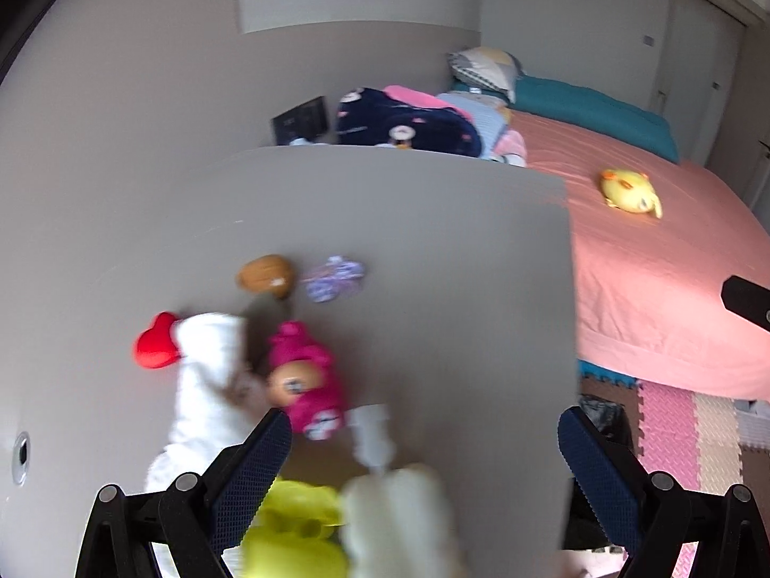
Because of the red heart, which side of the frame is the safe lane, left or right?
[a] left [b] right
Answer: b
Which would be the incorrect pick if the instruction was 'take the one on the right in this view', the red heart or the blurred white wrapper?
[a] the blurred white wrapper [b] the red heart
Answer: b
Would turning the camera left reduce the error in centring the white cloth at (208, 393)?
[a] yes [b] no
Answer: a
